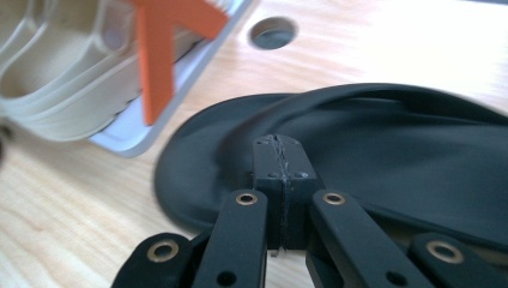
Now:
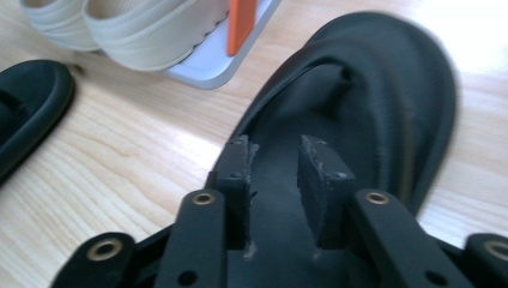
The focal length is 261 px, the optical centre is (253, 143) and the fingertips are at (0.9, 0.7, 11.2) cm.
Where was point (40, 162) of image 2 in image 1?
out of view
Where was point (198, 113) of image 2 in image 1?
[115, 183]
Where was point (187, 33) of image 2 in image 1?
[106, 103]
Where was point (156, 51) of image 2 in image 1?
[73, 123]
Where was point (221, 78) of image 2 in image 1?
[138, 148]
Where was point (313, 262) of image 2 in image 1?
out of view
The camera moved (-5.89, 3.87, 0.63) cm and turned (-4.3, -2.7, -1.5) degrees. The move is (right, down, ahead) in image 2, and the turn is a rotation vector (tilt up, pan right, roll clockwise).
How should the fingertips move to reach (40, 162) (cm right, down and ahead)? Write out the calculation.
In image 1: out of view, so can't triangulate
Estimated depth ≈ 23.2 cm
Right of the camera ≈ -19.2 cm
Down from the camera ≈ 1.7 cm
Offset = (right, down, depth) − fingertips = (-19.2, 1.7, 23.2) − (0.9, 0.7, 11.2) = (-20.1, 1.0, 12.0) cm
Between the fingers? no
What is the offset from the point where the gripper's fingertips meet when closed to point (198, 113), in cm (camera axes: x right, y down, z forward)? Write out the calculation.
In image 1: (115, 183)
Lens distortion: small
With the camera's turn undone = (115, 183) rotated by (4.3, 2.7, 1.5) degrees = (131, 159)
Shift in x = 131 − 198 = -67 px
Pixels from centre = 131 − 253 = -122 px
Depth = (focal length × move right − pixels from centre × move ahead) ÷ shift = (261 × (-5.89) − (-122) × 0.63) ÷ (-67) = (-1537.29 − (-76.86)) ÷ (-67) = -1460.43 ÷ (-67) = 21.8 cm
Right of the camera = (x − centre x) × depth ÷ focal length = (198 − 253) × 21.8 ÷ 261 = -4.6 cm
Down from the camera = (y − centre y) × depth ÷ focal length = (113 − 143) × 21.8 ÷ 261 = -2.5 cm
Offset = (right, down, depth) − fingertips = (-4.6, -2.5, 21.8) − (0.9, 0.7, 11.2) = (-5.5, -3.2, 10.6) cm
Between the fingers? no
